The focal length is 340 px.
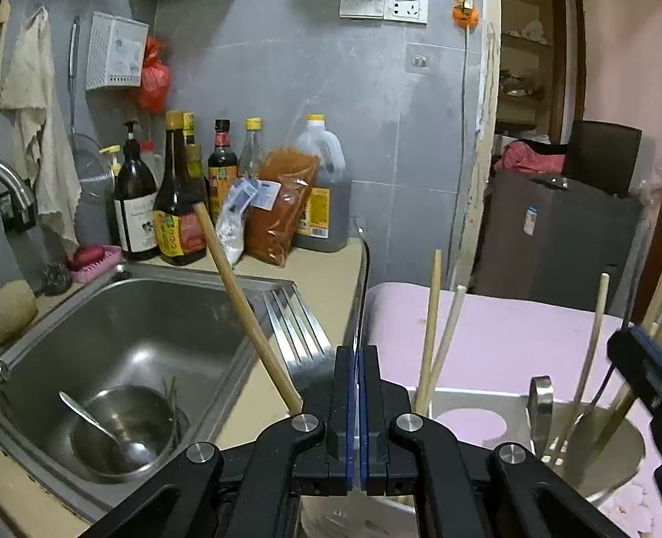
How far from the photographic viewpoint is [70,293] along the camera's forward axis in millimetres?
451

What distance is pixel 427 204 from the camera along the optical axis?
0.668m

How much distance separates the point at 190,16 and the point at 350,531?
90.0 centimetres

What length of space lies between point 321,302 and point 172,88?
61.5 cm

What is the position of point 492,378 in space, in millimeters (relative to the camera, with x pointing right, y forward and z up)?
(179, 328, -122)

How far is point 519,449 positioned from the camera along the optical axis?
0.061m

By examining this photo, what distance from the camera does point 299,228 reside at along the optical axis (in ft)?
2.070

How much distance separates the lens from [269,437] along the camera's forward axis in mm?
74

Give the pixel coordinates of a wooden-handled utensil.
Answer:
(246,306)

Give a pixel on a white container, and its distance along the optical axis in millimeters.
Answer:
(360, 530), 131 millimeters

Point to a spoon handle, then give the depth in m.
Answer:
[540,405], 0.131 m

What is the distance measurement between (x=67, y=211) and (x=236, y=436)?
0.461 meters

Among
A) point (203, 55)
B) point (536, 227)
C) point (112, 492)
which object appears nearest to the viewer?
point (112, 492)

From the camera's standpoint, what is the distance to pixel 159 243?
564mm

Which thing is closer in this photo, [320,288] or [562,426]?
[562,426]

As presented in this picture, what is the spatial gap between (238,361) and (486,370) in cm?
27.8

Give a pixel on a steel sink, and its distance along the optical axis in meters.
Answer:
(132, 339), 0.522 meters

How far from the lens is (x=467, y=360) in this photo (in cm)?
35.6

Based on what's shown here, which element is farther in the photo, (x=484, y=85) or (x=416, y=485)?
(x=484, y=85)

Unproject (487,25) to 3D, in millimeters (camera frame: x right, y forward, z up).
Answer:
(309, 491, 499)

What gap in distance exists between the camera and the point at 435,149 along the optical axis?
2.029ft
